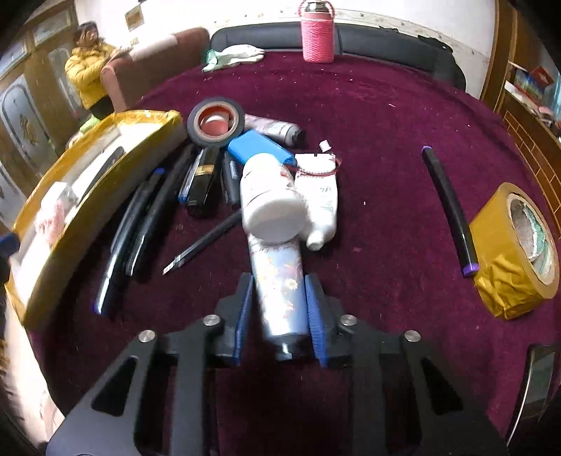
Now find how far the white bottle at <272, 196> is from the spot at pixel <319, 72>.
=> 0.411 m
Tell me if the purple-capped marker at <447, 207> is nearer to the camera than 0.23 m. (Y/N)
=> Y
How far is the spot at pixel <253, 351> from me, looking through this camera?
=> 0.109 m
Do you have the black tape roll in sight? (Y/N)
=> Y
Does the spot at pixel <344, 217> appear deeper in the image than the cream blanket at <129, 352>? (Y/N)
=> Not visible
